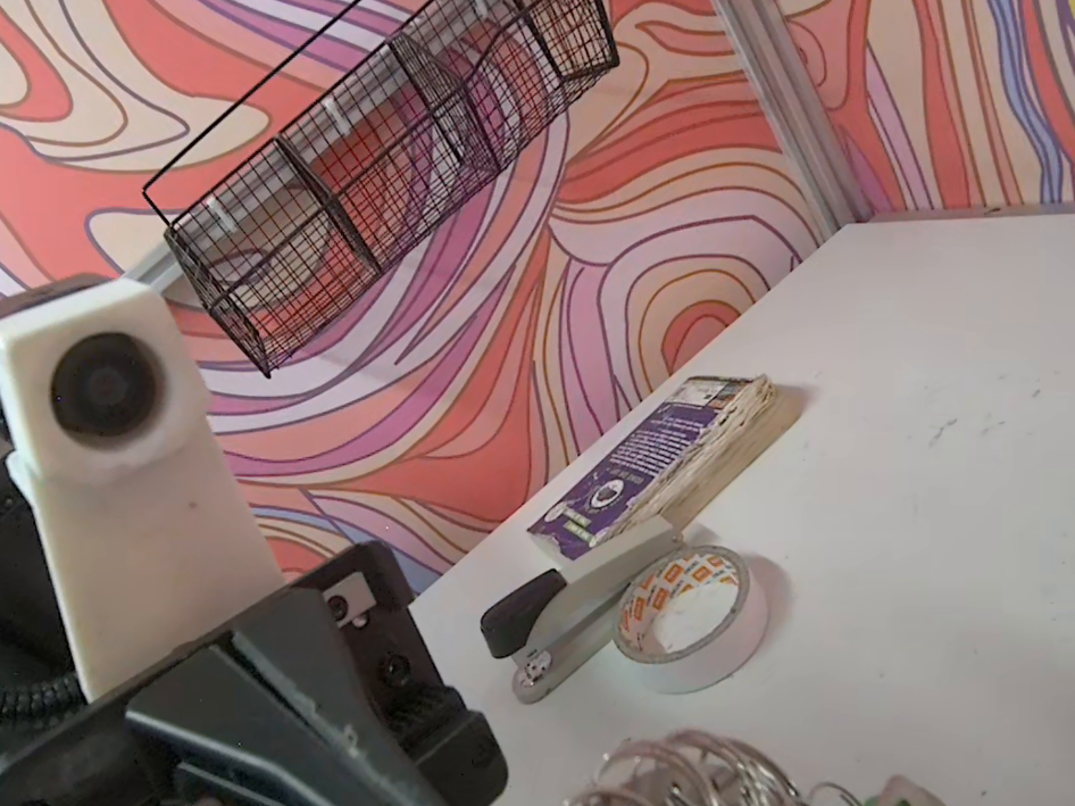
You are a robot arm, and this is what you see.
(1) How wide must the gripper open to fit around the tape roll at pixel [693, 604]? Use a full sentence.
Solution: The width across the tape roll at pixel [693, 604] works out to 3.4 inches.
